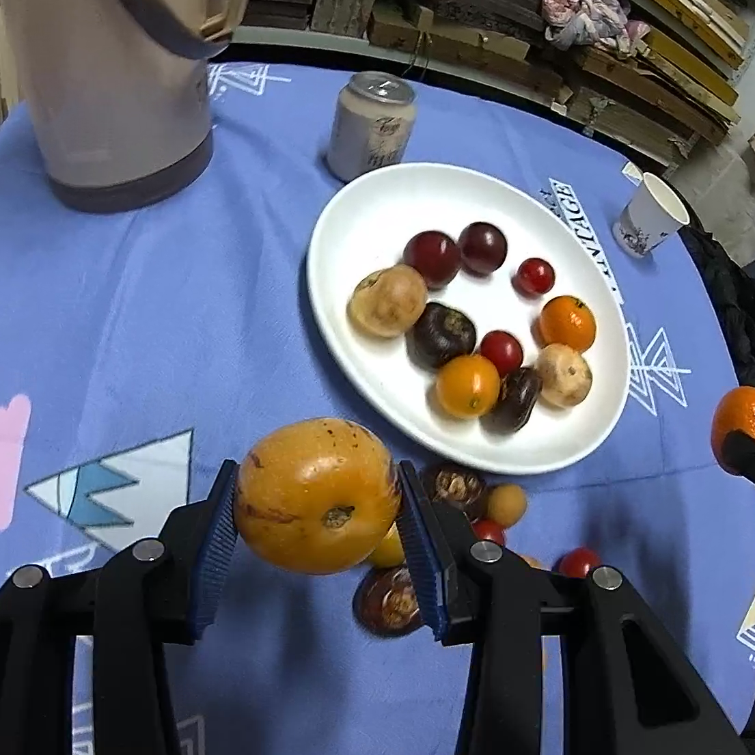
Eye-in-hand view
<question>Does the yellow-orange speckled fruit near [318, 496] fit in 20 mm of space side to side? (yes/no)</question>
<answer>No.</answer>
<question>Identify whichever of the cloth near [144, 345] and the yellow-orange speckled fruit near [318, 496] lies farther from the camera.</question>
<answer>The cloth.</answer>
<question>Measure how far the yellow-orange speckled fruit near [318, 496] and the white oval plate near [360, 234] are from each other.</question>
<answer>239 mm.</answer>
